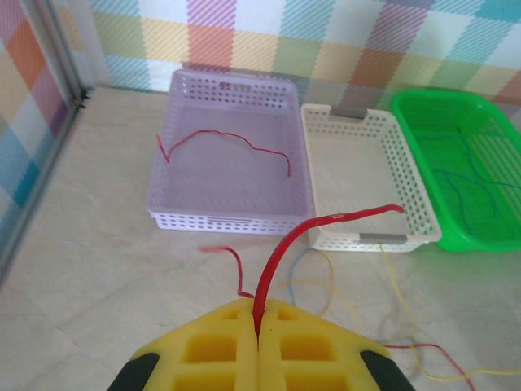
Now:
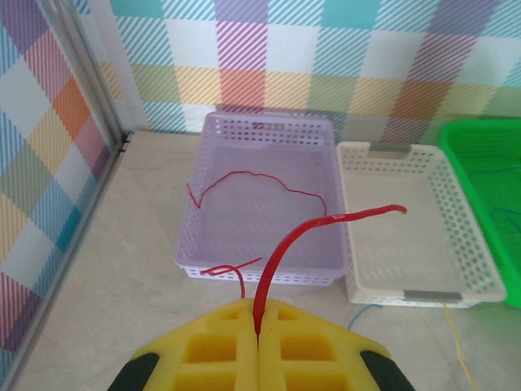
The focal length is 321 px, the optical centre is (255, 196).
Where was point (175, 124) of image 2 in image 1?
[139, 81]
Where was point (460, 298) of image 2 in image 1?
[406, 239]
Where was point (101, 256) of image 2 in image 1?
[66, 209]
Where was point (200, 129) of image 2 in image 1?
[166, 88]
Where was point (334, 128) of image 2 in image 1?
[298, 92]
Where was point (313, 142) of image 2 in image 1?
[278, 105]
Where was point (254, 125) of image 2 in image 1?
[221, 85]
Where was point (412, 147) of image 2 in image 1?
[368, 111]
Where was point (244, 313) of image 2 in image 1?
on the gripper
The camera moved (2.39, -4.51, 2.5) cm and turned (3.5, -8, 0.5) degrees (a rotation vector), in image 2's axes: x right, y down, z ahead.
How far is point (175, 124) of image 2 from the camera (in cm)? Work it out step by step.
Same point in image 1: (139, 81)
Lens distortion: small
Without the rotation = (139, 81) rotated by (-3.5, 8, -0.5) degrees = (188, 107)
Disparity in y = 107 - 124 = -17 px
Pixels from centre = 107 - 196 = -89 px
Depth = (focal length * move down - pixels from centre * move ahead) / disparity = (321 * (-4.51) - (-89) * 2.5) / (-17) = (-1447.71 - (-222.5)) / (-17) = -1225.21 / (-17) = 72.1 cm
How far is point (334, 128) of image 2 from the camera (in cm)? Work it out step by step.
Same point in image 1: (298, 92)
Lens distortion: small
Without the rotation = (298, 92) rotated by (-3.5, 8, -0.5) degrees = (343, 110)
Disparity in y = 110 - 128 = -18 px
Pixels from centre = 110 - 196 = -86 px
Depth = (focal length * move down - pixels from centre * move ahead) / disparity = (321 * (-4.51) - (-86) * 2.5) / (-18) = (-1447.71 - (-215)) / (-18) = -1232.71 / (-18) = 68.5 cm
